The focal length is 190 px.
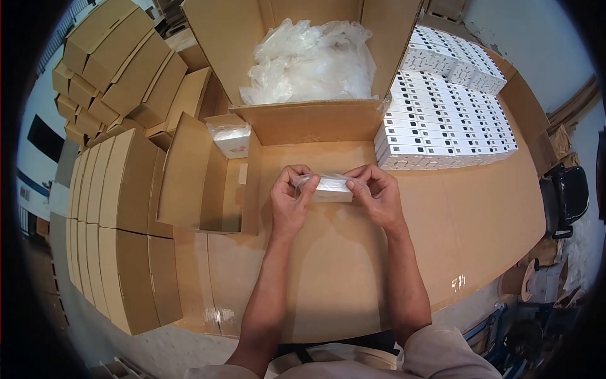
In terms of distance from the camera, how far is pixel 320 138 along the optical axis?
17.30 inches

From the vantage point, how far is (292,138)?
17.06 inches

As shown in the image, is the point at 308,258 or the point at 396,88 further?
the point at 396,88

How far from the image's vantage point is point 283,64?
369 millimetres

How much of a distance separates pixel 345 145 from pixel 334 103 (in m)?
0.151

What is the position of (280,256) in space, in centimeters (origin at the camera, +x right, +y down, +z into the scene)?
(-6.1, 13.7, 31.0)

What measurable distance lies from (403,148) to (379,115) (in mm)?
83

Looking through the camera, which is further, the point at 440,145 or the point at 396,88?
the point at 396,88

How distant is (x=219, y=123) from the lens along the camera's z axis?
0.333m

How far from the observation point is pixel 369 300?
1.096 ft

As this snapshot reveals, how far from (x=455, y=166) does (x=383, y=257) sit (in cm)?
31.6

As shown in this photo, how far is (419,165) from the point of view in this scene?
0.407 metres

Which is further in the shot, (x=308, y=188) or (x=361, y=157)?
(x=361, y=157)

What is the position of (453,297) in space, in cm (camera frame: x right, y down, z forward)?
(34.5, 30.2, 32.1)

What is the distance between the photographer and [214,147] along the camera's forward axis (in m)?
0.360

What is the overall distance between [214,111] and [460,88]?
0.754 meters

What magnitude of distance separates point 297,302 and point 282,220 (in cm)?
18.9

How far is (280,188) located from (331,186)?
0.085 m

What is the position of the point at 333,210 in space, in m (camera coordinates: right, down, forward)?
(0.036, 0.070, 0.403)

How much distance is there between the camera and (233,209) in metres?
0.405

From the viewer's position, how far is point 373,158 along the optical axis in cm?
44.5
